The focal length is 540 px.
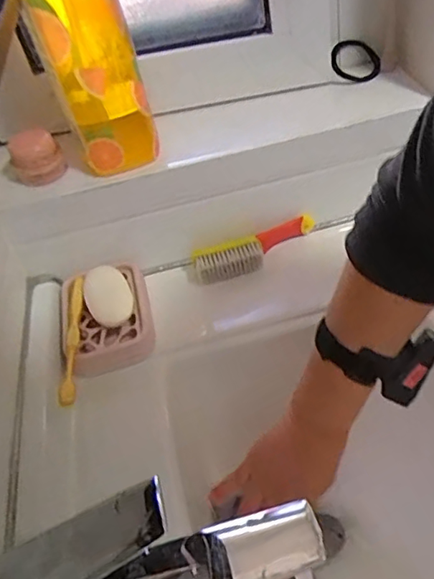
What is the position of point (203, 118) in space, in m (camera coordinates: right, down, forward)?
(-0.014, -0.210, 0.667)

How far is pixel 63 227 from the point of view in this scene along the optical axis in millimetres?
608

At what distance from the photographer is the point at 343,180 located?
2.059ft

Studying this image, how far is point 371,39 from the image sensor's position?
2.104 ft

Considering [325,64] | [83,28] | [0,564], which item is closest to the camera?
[0,564]

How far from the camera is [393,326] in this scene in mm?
404

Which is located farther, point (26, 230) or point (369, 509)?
point (26, 230)

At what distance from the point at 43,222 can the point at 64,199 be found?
0.035 metres

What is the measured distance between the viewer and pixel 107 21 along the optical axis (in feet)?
1.904

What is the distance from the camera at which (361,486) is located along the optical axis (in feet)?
1.749

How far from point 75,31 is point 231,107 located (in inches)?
7.47

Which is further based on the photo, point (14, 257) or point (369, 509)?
point (14, 257)

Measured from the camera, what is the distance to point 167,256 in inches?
25.94

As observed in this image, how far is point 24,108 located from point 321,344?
0.428 meters

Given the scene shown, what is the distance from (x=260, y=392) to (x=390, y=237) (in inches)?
11.67

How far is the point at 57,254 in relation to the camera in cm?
62.7

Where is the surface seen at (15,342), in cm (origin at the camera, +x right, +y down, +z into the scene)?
(-23.3, 6.2, 66.6)

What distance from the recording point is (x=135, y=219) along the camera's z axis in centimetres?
62.0

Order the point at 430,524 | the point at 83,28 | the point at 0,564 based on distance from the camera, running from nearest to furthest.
the point at 0,564 → the point at 430,524 → the point at 83,28

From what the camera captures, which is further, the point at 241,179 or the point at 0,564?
the point at 241,179

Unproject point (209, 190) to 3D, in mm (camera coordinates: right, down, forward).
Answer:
(-6, -112, 614)

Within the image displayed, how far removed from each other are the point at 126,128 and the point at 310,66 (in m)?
0.242

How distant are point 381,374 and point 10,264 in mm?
414
